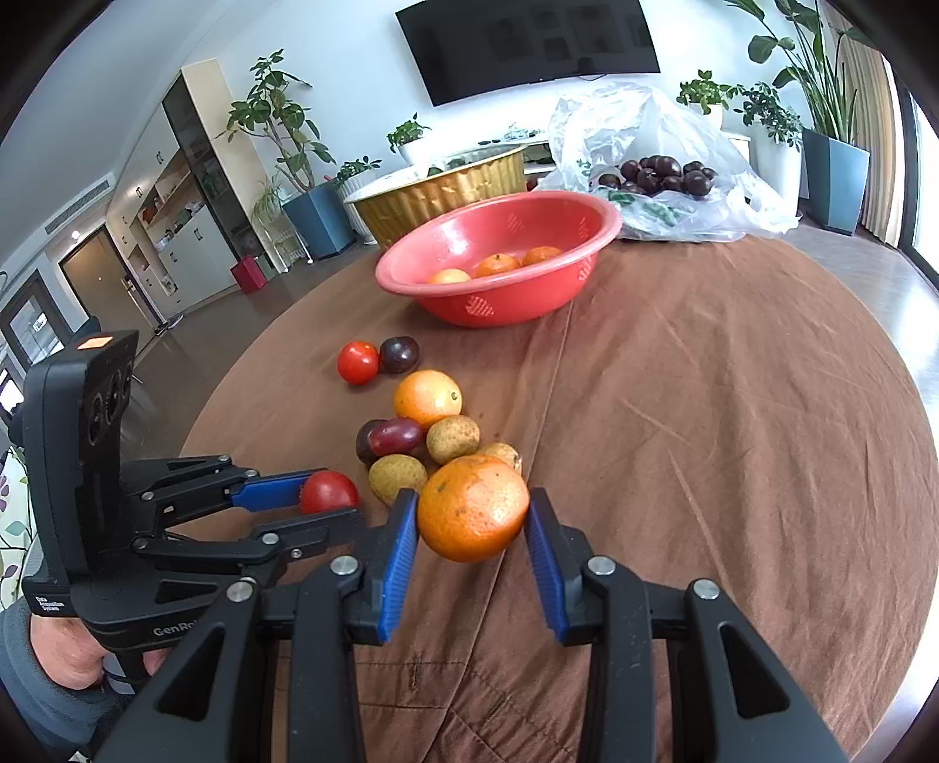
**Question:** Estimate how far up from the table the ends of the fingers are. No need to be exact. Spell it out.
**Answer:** three centimetres

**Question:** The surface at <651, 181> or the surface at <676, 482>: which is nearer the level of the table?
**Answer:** the surface at <676, 482>

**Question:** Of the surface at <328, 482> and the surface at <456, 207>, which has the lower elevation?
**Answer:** the surface at <328, 482>

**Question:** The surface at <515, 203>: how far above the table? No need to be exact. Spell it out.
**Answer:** five centimetres

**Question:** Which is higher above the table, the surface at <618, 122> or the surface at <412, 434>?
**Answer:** the surface at <618, 122>

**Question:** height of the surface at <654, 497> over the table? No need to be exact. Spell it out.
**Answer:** zero centimetres

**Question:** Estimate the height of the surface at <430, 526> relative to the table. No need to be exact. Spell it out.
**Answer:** five centimetres

